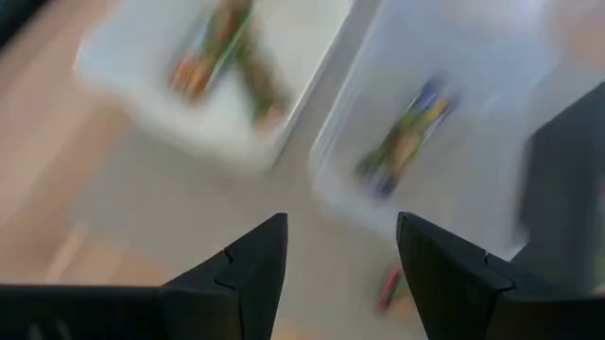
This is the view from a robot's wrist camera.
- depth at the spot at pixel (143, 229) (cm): 23.6
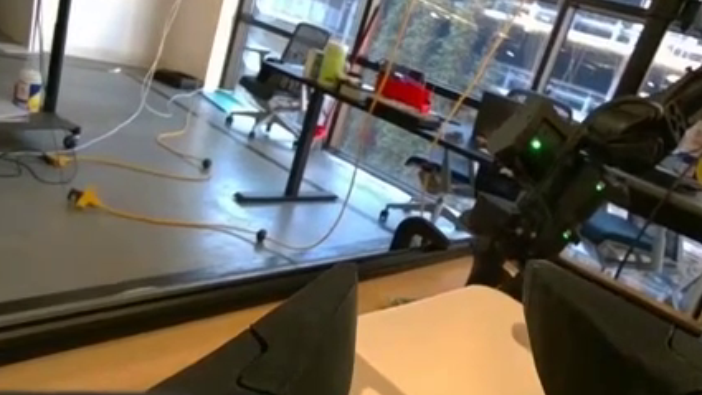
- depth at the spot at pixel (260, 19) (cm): 442.6
